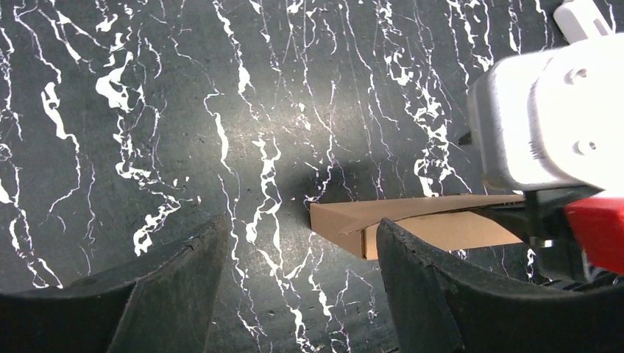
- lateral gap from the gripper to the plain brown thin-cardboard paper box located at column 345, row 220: Right: 3.4 cm.
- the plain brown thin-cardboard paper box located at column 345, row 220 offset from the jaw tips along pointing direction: 6.0 cm.
